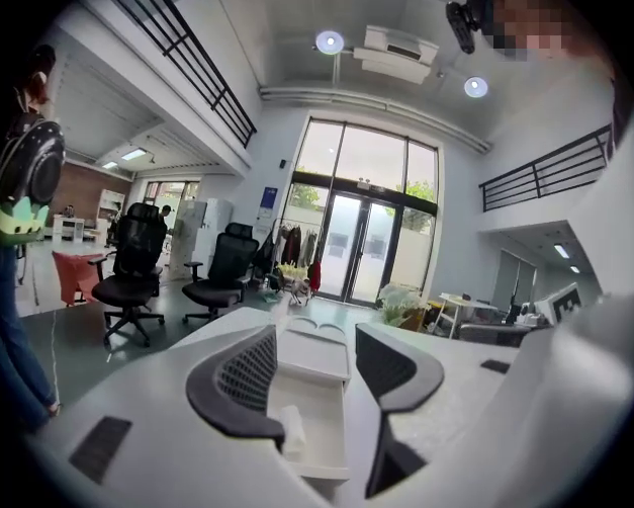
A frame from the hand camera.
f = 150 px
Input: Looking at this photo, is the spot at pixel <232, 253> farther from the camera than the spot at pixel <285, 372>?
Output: yep
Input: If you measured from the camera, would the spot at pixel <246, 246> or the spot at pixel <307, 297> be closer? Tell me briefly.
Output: The spot at pixel <246, 246>.
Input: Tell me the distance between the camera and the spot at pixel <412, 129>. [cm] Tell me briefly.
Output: It's about 278 cm away.
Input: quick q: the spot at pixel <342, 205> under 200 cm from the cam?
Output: nope
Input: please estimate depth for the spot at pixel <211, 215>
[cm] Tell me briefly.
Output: About 265 cm from the camera.
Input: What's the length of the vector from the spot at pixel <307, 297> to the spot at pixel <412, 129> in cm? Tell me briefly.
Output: It's about 467 cm.
